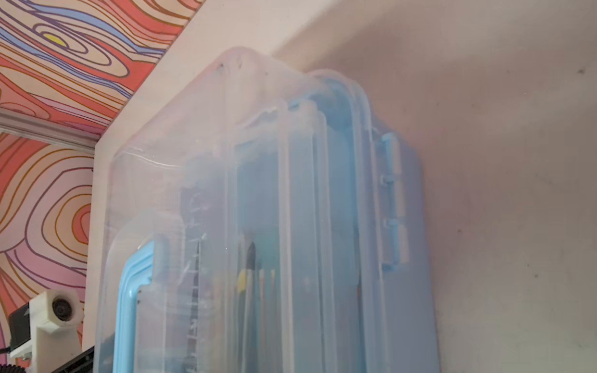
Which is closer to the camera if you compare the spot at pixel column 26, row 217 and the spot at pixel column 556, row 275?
the spot at pixel column 556, row 275
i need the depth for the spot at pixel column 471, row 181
17.8 centimeters
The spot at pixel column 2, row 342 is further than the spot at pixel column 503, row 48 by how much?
34.1 centimeters
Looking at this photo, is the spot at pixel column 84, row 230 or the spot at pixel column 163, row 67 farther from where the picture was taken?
the spot at pixel column 84, row 230
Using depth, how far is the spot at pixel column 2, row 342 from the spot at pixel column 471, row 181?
78.9 centimeters
